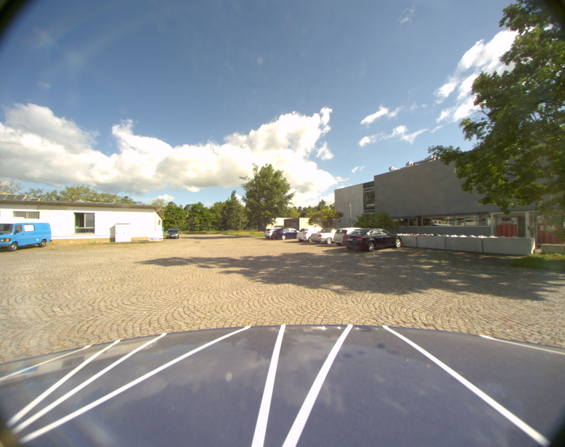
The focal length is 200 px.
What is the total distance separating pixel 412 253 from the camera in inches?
462

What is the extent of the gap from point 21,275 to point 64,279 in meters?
1.85

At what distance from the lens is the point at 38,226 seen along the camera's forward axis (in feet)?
54.4

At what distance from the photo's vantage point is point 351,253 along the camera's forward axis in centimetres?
1267

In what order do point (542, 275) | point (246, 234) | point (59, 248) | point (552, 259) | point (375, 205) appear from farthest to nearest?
1. point (246, 234)
2. point (375, 205)
3. point (59, 248)
4. point (552, 259)
5. point (542, 275)

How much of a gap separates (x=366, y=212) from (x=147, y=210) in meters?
29.3

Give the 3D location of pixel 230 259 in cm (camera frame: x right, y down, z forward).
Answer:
(-322, 203, 1204)

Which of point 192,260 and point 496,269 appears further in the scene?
point 192,260

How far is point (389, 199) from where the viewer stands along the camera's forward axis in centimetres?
2666

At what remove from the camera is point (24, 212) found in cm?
1863

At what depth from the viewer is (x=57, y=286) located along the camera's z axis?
20.1 ft

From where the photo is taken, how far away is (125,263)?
1034cm

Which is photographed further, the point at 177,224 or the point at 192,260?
the point at 177,224

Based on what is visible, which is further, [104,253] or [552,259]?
[104,253]

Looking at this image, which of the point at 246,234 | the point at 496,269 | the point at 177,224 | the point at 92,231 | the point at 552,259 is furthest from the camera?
the point at 177,224

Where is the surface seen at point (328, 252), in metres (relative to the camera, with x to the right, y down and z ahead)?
(2.98, 1.80, 13.25)

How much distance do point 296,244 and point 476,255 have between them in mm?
12514

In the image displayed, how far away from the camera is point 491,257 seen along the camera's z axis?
395 inches

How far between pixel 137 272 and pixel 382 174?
2899 centimetres

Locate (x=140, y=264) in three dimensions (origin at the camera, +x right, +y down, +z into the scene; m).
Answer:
(-7.32, 1.98, 10.15)

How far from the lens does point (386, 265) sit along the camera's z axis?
8.80 meters

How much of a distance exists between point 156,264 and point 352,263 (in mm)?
9830

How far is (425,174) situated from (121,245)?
3387cm
